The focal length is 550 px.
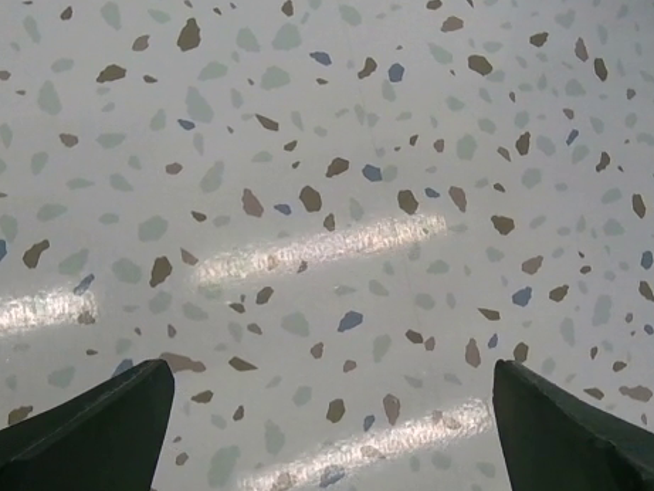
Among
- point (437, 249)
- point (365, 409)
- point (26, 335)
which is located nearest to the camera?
point (26, 335)

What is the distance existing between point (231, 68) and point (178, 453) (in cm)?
25.7

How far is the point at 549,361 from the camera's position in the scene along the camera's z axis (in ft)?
1.323

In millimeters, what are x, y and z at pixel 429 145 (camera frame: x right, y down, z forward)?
(77, -74, 414)

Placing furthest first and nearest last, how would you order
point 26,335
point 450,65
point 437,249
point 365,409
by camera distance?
point 450,65 > point 437,249 > point 365,409 > point 26,335

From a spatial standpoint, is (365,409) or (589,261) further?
(589,261)

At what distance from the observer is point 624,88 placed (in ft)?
1.511

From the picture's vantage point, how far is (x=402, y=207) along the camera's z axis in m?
0.401

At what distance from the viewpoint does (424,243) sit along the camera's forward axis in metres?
0.400

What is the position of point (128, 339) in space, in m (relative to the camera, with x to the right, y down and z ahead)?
(-0.123, 0.059, 0.349)

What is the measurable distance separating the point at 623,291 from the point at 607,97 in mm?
164

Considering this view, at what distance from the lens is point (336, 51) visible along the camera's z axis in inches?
16.20

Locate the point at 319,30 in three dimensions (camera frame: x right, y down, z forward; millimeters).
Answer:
(-4, -156, 412)

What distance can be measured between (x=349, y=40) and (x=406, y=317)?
20.7 cm

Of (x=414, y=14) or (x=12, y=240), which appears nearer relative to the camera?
(x=12, y=240)

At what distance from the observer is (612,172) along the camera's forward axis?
44.4 cm

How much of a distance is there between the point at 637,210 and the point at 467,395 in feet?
0.705

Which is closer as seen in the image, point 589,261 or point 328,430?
point 328,430

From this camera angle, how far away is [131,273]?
0.356m

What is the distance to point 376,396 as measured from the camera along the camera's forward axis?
0.373 m

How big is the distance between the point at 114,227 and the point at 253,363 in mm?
123

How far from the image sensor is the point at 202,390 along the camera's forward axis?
351 millimetres

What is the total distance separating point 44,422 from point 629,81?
1.661 ft
